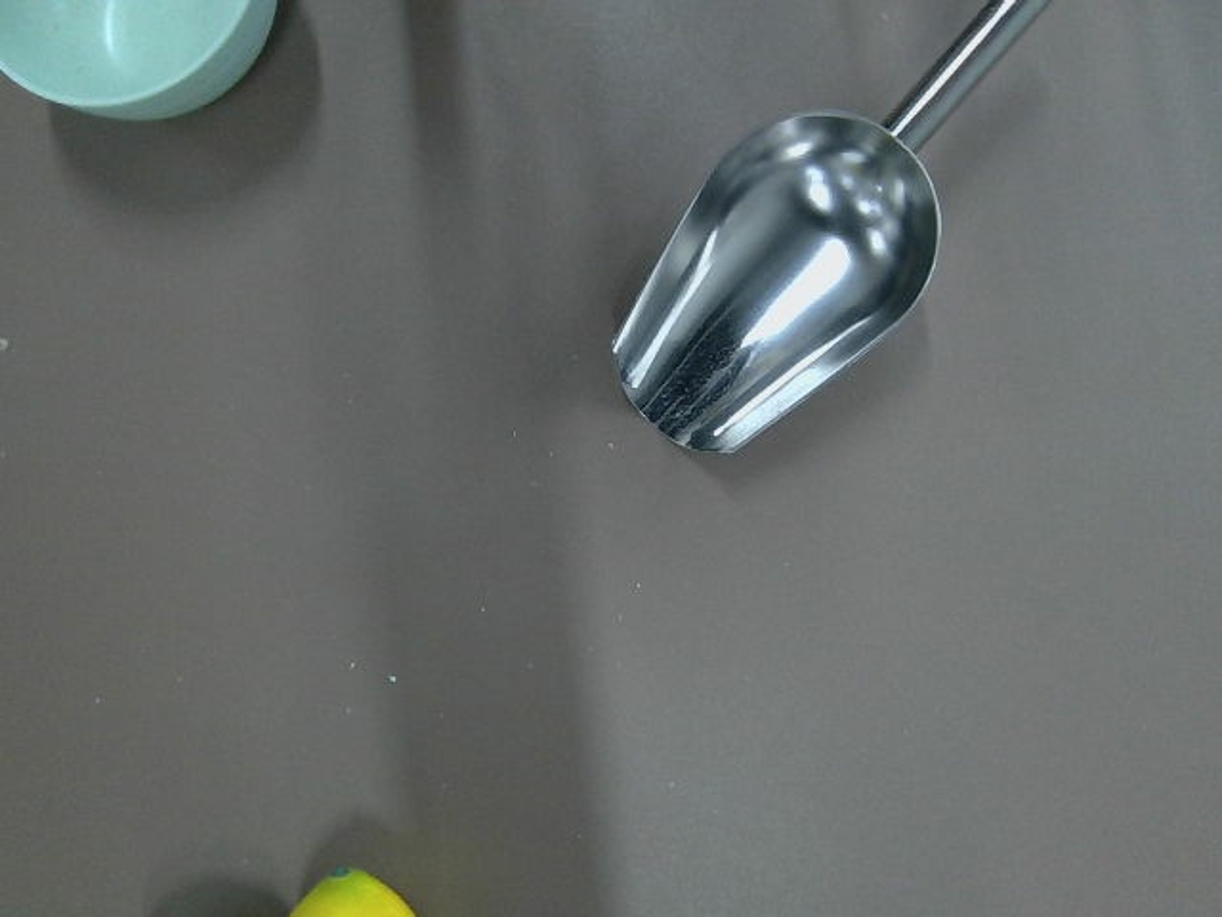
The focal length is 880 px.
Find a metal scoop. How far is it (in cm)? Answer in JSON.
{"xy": [783, 277], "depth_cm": 36.1}
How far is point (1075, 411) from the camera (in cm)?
37.1
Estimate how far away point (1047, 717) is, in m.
0.367
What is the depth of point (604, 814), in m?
0.382
